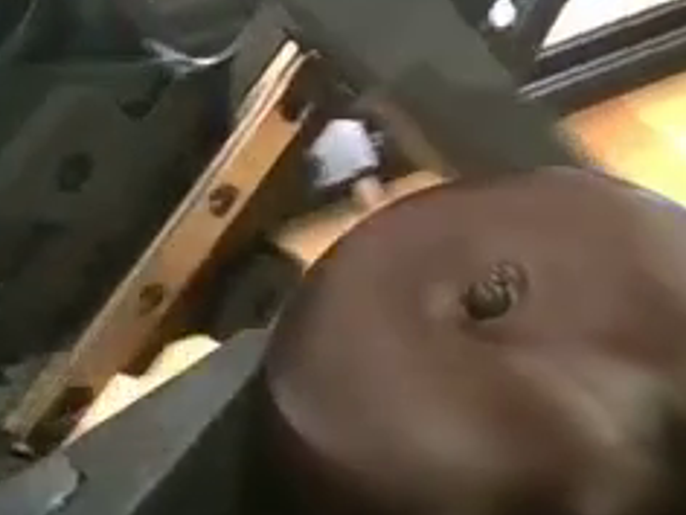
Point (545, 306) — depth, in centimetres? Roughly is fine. Close to 9 centimetres.
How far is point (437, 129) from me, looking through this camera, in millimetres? Point (437, 129) sits about 133 millimetres away.
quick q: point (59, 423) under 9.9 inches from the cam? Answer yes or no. Yes
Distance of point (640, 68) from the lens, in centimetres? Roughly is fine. Roughly 57 centimetres.
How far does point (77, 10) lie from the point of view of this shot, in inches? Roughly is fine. It's about 6 inches away.
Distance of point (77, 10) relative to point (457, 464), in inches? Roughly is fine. Roughly 4 inches in a straight line.
